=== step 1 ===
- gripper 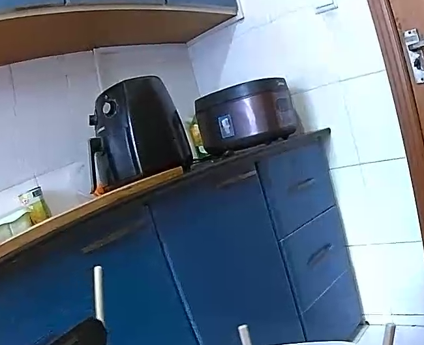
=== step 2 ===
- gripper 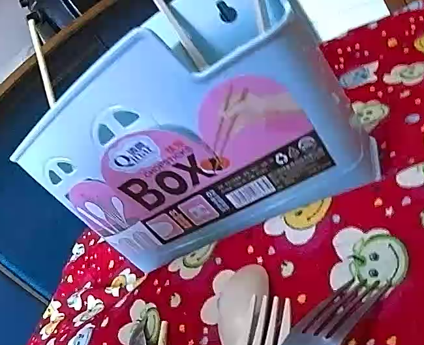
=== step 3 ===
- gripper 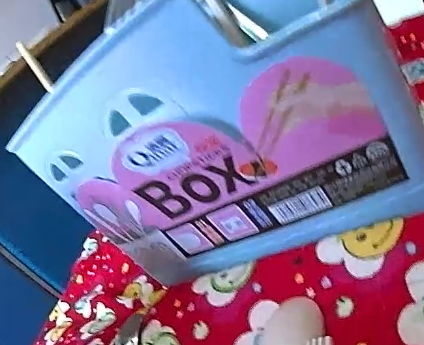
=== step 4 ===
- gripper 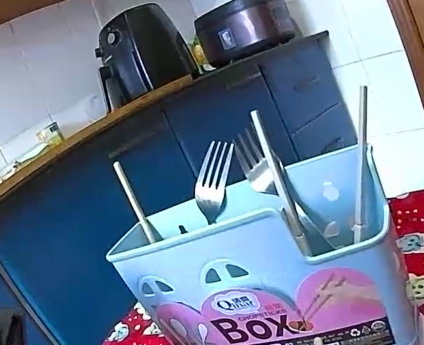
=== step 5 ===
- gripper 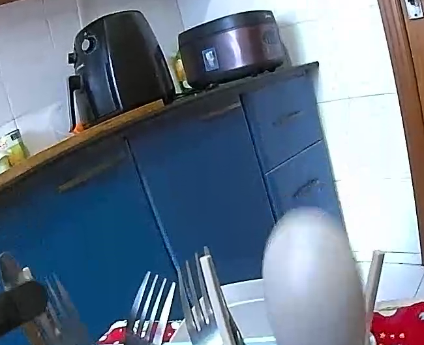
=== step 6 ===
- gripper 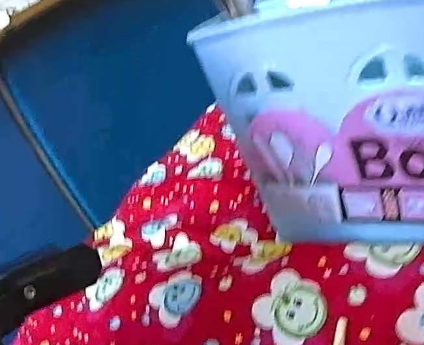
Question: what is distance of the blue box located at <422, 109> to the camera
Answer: 14.2 cm

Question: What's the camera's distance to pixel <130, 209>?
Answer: 38.5 cm

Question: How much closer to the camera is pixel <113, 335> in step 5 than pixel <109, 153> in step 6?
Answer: 16.6 cm

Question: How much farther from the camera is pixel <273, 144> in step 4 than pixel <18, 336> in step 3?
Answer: 55.9 cm

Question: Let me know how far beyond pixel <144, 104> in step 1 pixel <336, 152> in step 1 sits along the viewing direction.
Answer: 29.2 cm

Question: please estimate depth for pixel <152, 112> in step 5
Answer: 82.1 cm

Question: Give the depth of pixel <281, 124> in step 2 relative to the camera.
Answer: 19.3 cm

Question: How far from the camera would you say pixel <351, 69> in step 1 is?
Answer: 127.0 cm

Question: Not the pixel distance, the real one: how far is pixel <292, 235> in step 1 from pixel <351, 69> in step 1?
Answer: 59.6 cm

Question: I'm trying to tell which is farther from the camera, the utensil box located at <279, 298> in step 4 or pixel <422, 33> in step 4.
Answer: pixel <422, 33> in step 4

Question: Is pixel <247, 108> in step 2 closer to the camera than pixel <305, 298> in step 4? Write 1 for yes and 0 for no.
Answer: 1

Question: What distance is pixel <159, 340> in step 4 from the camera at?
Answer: 40.2 cm

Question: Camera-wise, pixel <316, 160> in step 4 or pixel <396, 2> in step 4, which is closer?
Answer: pixel <316, 160> in step 4

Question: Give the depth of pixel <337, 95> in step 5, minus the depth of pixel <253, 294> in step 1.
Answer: 31.5 cm

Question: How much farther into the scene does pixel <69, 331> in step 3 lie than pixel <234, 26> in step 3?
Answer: 14.1 cm

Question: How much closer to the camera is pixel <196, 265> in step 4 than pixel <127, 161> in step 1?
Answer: 80.2 cm

